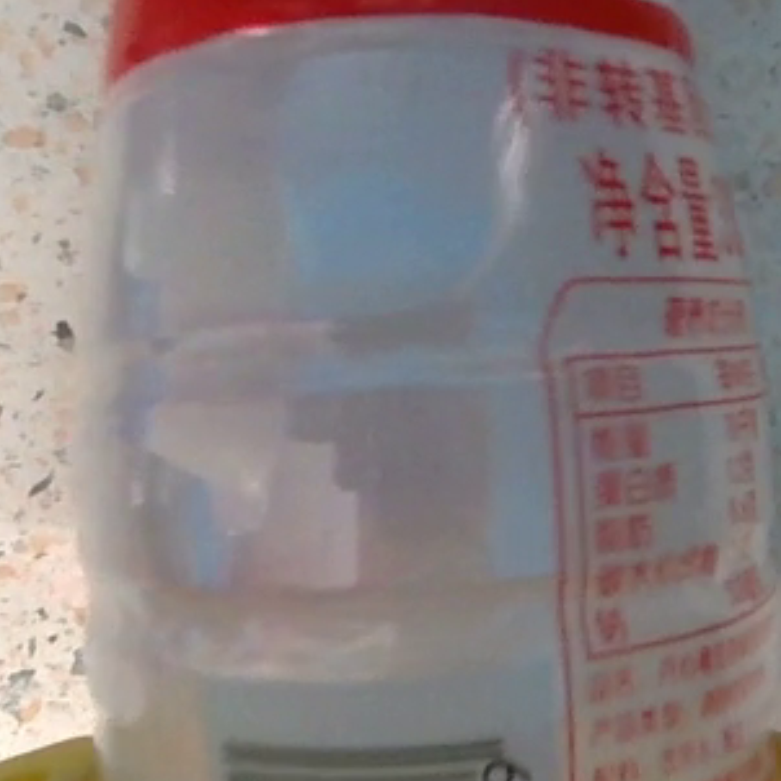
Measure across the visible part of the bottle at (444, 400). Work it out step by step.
Real size ≈ 5.2 cm
Opposite edges: (86, 400), (761, 400)
Apparent size = 761 - 86 = 675 px
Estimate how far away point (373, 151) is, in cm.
6.8
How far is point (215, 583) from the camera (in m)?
0.068
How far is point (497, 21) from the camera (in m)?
0.070
